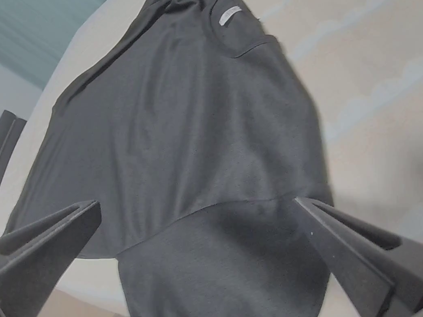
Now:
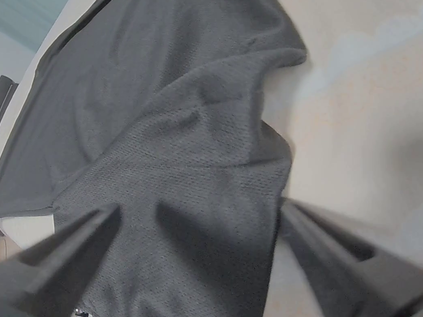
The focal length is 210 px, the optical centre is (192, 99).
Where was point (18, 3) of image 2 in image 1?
[23, 39]
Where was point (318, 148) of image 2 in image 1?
[335, 183]
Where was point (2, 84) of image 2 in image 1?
[5, 118]
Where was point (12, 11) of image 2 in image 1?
[17, 46]
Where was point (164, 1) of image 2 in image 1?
[191, 59]
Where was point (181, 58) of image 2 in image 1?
[220, 115]
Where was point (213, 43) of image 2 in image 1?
[247, 104]
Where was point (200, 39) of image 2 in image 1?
[235, 100]
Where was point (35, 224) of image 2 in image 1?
[77, 263]
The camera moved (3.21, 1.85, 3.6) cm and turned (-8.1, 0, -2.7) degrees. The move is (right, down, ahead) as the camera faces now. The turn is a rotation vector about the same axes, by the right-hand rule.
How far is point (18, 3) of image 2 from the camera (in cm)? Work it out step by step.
Match in image 1: (23, 39)
Lens distortion: too large to triangulate
Depth ≈ 163.8 cm
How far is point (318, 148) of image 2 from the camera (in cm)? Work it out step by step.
Match in image 1: (335, 183)
Lens distortion: too large to triangulate
Depth ≈ 7.4 cm
